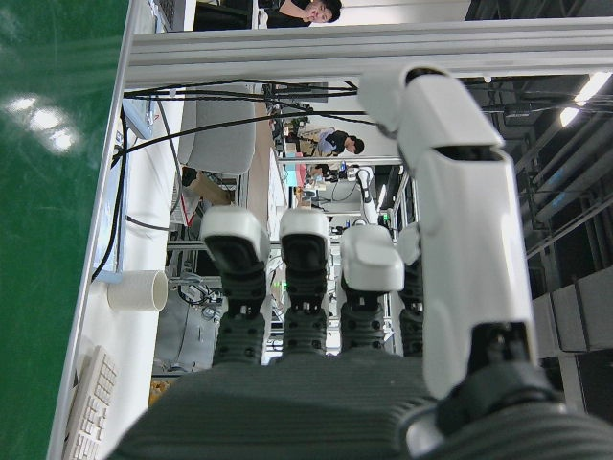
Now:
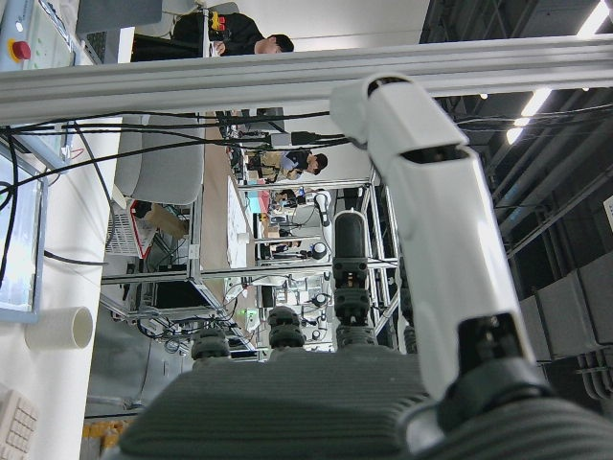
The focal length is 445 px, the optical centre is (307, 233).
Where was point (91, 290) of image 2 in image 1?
[159, 254]
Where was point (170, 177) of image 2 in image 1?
[224, 147]
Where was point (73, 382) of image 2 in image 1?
[143, 342]
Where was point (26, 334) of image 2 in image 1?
[108, 294]
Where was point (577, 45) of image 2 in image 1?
out of view
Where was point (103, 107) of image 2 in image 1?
[222, 74]
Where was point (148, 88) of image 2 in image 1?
[268, 56]
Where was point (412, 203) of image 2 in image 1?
moved
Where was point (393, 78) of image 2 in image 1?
moved
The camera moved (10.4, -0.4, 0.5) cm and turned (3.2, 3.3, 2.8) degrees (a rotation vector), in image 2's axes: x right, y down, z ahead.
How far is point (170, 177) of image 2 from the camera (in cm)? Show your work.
Match in image 1: (224, 147)
Lens distortion: small
Without the rotation = (224, 147) rotated by (-3.2, -3.3, -2.8) degrees = (195, 176)
Disparity in x = 195 - 170 = 25 px
Pixels from centre = 195 - 307 = -112 px
Depth = (focal length * move right - pixels from centre * move ahead) / disparity = (445 * 10.4 - (-112) * 0.5) / 25 = (4628 - (-56)) / 25 = 4684 / 25 = 187.4 cm
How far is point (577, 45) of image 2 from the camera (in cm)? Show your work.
Match in image 1: out of view, so can't triangulate
Depth by eye: about 54.3 cm
